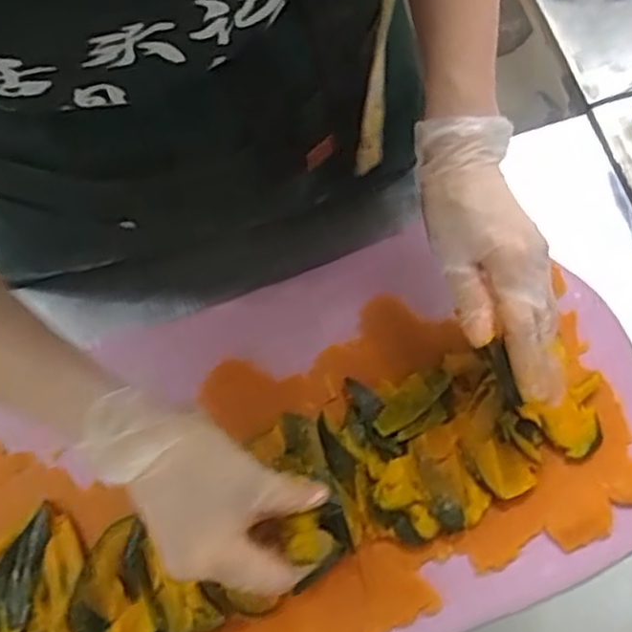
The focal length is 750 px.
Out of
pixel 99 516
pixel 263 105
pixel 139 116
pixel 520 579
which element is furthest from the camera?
pixel 99 516

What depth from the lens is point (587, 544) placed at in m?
0.481

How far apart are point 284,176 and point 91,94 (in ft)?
0.494

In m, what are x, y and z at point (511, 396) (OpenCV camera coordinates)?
(0.134, 0.054, 0.498)

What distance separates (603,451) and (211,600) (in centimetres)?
27.2

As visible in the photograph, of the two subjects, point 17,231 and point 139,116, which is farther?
point 17,231

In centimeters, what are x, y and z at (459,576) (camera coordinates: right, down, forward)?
(9.5, 16.7, 48.8)

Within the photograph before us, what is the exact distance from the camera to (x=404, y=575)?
1.619ft

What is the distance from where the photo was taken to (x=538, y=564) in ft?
1.588

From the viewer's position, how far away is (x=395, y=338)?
1.748 feet

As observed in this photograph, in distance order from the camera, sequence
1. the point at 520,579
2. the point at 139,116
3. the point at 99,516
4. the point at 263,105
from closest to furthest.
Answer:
1. the point at 139,116
2. the point at 263,105
3. the point at 520,579
4. the point at 99,516

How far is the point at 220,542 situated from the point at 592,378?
0.870 ft

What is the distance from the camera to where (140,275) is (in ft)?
1.919

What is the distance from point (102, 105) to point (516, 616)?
1.305 ft

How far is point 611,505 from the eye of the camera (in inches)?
18.96

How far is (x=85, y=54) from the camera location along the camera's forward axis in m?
0.328

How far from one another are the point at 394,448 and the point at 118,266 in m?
0.247

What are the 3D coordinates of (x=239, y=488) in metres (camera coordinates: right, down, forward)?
(-0.038, 0.092, 0.425)

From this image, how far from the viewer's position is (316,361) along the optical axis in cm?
55.0

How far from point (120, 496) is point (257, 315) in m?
0.155

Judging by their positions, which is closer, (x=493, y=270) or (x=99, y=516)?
(x=493, y=270)

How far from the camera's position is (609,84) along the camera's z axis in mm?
583
